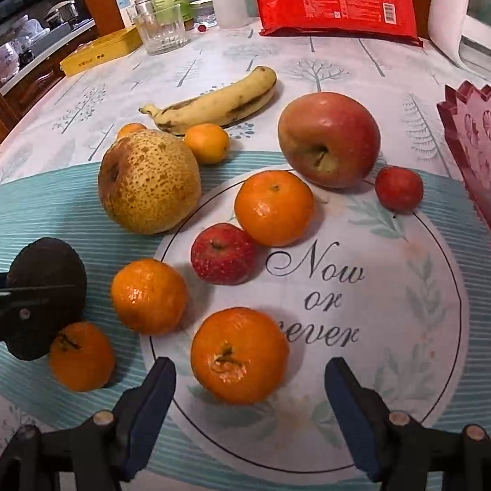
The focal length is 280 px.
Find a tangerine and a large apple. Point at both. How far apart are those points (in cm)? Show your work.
Tangerine: pixel (240, 355), depth ≈ 11.3 cm
Large apple: pixel (330, 139), depth ≈ 14.0 cm
Difference across the image ≈ 12.1 cm
Depth difference = 14.0 - 11.3 = 2.7 cm
Total distance = √(difference across the image² + depth difference²) = √(12.1² + 2.7²) = 12.4 cm
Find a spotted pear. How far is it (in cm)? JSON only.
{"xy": [150, 182], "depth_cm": 13.9}
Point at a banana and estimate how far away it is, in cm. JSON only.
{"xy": [216, 101], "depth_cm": 19.9}
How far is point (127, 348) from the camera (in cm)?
15.6
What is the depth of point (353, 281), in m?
0.157
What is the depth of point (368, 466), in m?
0.064
